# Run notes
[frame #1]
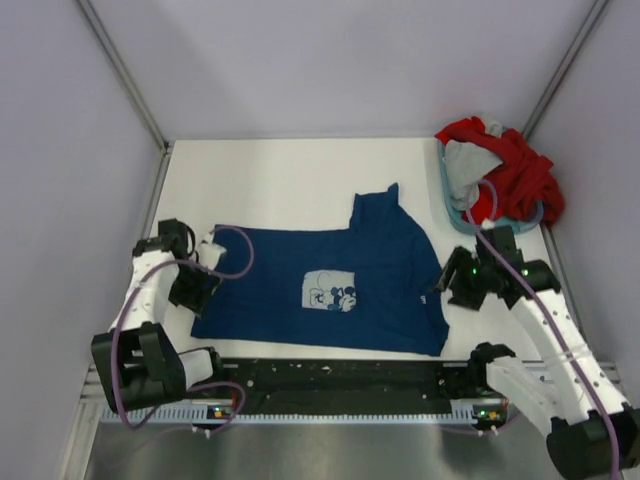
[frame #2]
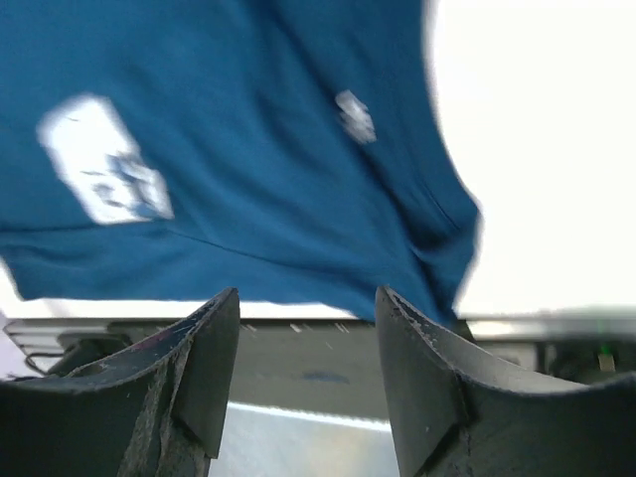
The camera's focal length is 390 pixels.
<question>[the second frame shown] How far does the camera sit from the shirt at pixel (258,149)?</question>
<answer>25.5 centimetres</answer>
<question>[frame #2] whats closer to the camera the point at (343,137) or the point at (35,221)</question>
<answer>The point at (343,137)</answer>
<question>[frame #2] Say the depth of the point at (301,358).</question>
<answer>36.7 centimetres</answer>
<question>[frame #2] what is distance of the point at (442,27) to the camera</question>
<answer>18.2 centimetres</answer>
